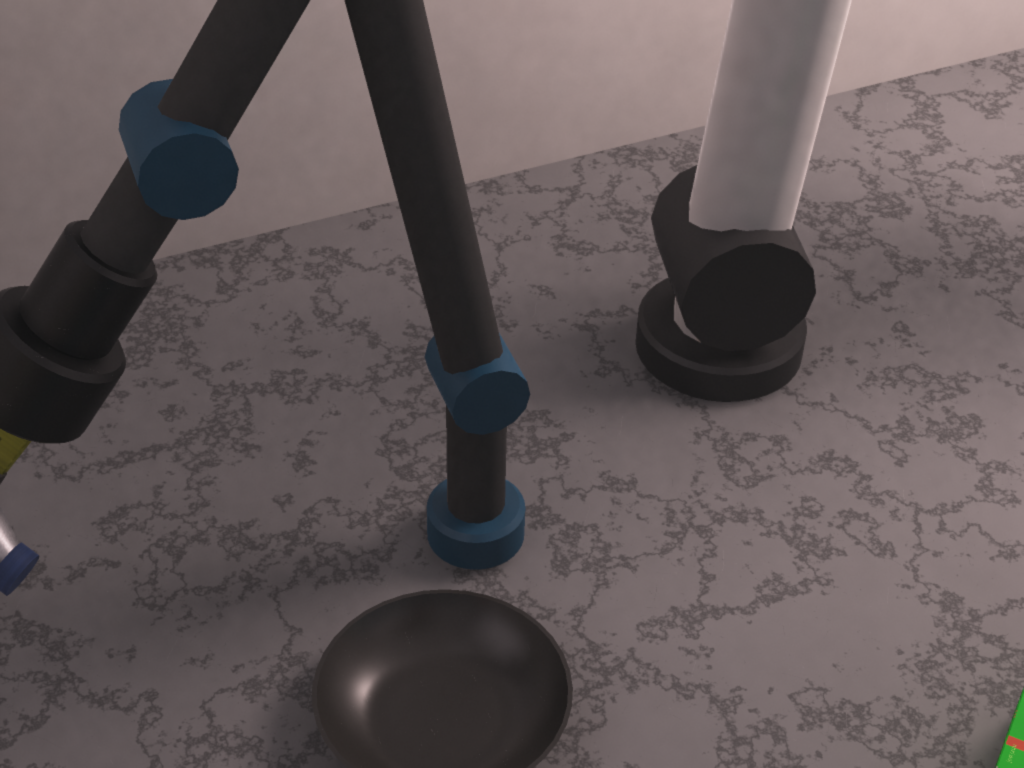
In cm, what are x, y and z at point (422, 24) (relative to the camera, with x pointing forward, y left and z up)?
(83.4, 4.7, 18.9)

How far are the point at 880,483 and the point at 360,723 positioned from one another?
1.422ft

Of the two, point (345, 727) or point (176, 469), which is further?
point (176, 469)

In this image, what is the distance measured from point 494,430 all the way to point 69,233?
30.5 centimetres

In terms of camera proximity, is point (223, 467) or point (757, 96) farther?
point (223, 467)

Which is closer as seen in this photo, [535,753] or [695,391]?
[535,753]

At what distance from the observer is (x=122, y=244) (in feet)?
2.782

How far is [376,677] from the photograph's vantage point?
1026 mm

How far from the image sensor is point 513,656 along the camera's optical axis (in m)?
1.034

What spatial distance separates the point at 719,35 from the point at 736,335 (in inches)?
15.71

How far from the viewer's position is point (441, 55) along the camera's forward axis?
4.476 feet

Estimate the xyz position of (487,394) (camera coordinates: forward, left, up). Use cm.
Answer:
(100.3, 1.5, -0.7)

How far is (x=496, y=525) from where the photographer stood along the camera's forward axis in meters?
1.091

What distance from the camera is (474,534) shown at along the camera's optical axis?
1.084 meters

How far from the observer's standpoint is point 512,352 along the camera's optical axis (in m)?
1.284

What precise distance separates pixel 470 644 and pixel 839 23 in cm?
48.3

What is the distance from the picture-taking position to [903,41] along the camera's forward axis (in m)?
1.591
